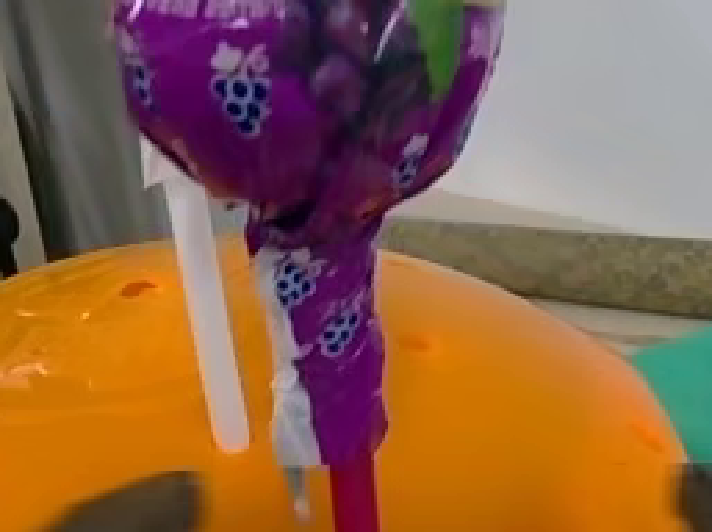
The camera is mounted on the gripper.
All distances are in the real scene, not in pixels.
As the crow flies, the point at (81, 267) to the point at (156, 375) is 44 millimetres.
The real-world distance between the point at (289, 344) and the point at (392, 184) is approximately 16 millimetres.
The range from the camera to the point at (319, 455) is 94 millimetres.
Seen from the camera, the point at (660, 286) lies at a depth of 659 millimetres.
